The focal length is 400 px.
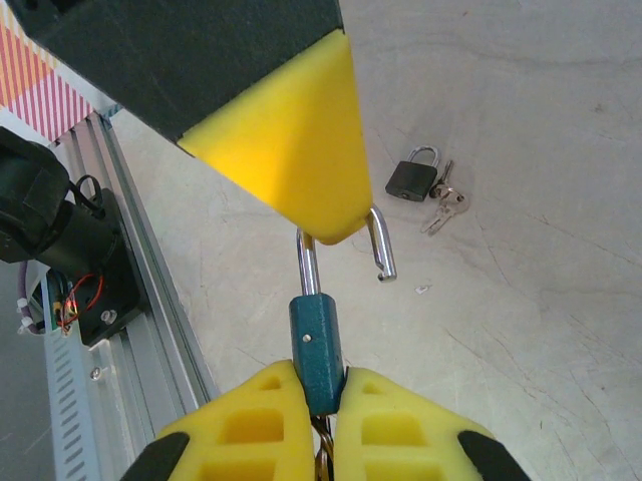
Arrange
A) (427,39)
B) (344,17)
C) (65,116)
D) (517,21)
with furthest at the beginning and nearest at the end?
1. (65,116)
2. (344,17)
3. (427,39)
4. (517,21)

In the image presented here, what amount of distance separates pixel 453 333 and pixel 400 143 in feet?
0.562

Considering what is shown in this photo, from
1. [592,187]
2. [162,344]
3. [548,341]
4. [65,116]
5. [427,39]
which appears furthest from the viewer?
[65,116]

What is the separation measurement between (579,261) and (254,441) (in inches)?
9.62

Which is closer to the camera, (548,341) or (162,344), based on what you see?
(548,341)

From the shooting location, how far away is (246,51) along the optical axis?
0.061 meters

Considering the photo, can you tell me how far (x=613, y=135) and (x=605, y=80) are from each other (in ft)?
0.181

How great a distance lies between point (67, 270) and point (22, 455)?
0.160 metres

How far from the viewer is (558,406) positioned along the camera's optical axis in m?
0.209

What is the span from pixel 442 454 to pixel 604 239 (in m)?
0.245

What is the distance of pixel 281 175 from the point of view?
0.243 ft

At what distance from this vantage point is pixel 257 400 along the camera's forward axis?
7.2 centimetres

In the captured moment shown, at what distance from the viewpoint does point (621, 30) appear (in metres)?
0.313

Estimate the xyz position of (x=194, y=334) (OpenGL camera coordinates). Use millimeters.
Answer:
(-101, -76, -325)

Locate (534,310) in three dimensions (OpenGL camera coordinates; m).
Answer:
(0.132, -0.041, -0.236)

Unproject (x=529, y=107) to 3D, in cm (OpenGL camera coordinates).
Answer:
(16.9, 10.6, -31.0)

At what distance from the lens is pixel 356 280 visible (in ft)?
0.960

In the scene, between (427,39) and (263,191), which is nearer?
(263,191)

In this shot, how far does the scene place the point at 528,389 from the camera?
21.8 cm

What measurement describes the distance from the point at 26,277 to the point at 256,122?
501 mm

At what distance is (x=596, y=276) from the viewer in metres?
0.233

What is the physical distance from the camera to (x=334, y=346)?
0.266ft

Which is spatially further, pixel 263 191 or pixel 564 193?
pixel 564 193
